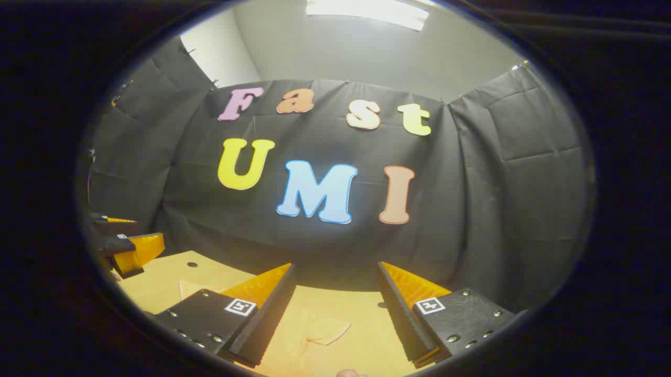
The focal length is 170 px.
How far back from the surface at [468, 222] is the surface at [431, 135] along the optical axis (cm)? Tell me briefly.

13.0 cm behind.

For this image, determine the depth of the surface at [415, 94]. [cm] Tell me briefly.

79.1 cm, roughly.

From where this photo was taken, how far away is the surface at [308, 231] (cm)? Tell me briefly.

Approximately 65.3 cm.

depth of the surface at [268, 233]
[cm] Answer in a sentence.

The surface at [268, 233] sits about 64.6 cm away.

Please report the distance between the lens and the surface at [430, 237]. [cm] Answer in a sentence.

It's 63.5 cm away.

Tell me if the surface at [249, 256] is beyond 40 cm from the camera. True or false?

True

